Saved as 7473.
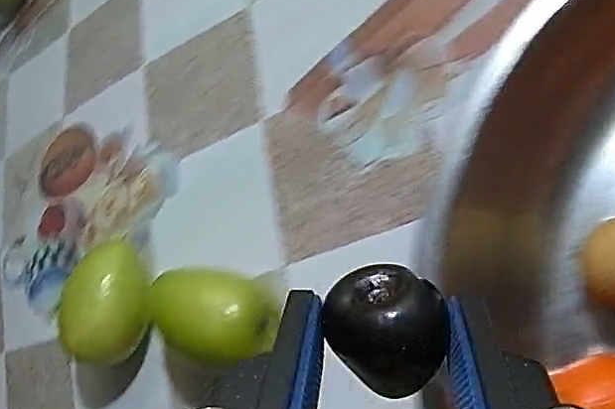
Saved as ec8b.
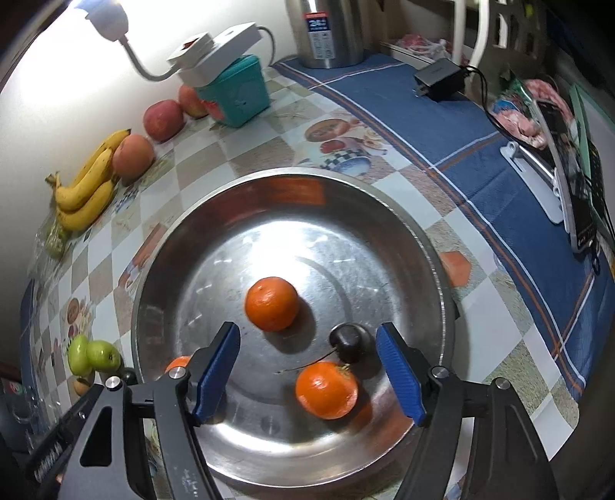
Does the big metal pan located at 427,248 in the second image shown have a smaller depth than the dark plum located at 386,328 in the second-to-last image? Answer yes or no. No.
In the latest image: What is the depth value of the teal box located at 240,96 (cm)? 23.2 cm.
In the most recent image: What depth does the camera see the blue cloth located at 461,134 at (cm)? 20.3 cm.
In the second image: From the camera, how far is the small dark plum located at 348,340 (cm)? 13.4 cm.
